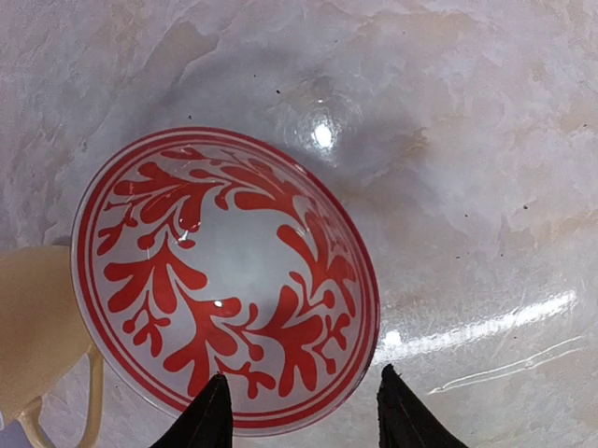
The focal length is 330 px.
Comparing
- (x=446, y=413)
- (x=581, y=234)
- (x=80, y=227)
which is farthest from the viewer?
(x=446, y=413)

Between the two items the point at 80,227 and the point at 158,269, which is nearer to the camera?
the point at 80,227

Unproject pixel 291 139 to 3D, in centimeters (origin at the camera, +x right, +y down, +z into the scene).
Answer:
(-0.4, -3.8, 14.3)

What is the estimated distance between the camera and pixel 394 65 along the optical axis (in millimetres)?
129

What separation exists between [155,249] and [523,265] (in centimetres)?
17.6

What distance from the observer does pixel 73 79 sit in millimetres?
153

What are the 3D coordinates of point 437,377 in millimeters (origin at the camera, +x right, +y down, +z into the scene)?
(75, 84, 157)

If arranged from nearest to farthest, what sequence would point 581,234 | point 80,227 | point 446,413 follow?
1. point 80,227
2. point 581,234
3. point 446,413

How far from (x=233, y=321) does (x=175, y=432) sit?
8.6 centimetres

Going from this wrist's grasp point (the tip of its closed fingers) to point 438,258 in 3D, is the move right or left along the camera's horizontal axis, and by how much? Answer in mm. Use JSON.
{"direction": "right", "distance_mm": 63}

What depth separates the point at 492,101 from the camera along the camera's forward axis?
0.124m

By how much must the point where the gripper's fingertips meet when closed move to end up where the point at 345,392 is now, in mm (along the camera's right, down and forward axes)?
(14, 5, 5)

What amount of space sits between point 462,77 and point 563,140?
2.40 inches

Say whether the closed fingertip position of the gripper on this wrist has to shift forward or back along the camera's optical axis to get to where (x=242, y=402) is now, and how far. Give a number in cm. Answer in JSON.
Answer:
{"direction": "forward", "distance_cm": 2.7}

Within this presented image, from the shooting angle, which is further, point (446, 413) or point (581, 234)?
point (446, 413)

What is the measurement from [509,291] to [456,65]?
0.112 meters

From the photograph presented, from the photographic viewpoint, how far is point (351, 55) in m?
0.131

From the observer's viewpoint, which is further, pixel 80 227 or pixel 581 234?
pixel 581 234

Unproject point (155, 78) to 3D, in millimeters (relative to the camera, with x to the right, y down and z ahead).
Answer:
(-74, -74, 146)

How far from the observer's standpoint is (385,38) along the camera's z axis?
0.415 feet

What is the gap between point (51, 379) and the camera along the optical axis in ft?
0.393

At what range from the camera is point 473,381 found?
0.154 meters

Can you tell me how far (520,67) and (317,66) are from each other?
9.7cm

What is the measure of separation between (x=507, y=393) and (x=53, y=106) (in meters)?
0.331

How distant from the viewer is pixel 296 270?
5.45 inches

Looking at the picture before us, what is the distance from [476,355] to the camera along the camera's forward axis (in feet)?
0.494

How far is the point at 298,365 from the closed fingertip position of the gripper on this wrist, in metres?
0.031
